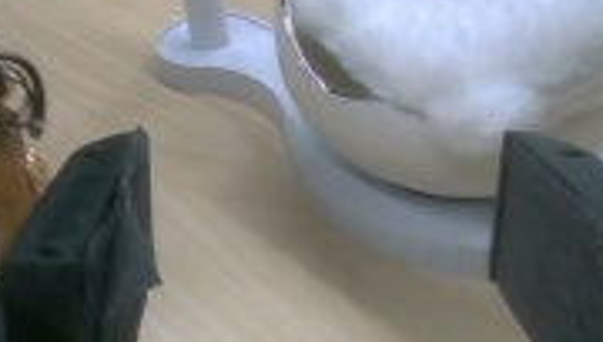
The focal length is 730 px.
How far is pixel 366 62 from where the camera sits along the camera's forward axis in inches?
8.87

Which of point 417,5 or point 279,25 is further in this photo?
point 279,25

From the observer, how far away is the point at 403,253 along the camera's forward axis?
0.879 ft

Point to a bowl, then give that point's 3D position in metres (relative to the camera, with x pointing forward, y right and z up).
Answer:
(420, 152), at (0.227, 0.036, 0.006)

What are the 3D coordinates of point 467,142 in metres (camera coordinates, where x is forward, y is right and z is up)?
(0.195, 0.043, 0.008)

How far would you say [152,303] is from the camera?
10.21 inches

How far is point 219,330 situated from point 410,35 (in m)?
0.117

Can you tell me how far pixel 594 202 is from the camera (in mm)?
82

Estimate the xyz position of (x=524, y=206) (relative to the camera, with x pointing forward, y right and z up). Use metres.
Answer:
(0.096, 0.029, -0.004)

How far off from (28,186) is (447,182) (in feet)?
0.421

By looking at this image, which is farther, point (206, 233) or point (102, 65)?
point (102, 65)

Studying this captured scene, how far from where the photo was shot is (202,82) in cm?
35.9

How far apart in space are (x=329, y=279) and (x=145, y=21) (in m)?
0.229

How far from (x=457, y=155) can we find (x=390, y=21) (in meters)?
0.049

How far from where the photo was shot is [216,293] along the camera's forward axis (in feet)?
0.859

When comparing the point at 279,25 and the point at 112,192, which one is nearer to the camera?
the point at 112,192

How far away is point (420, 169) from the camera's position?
0.234 meters

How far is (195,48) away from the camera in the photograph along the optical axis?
369 mm
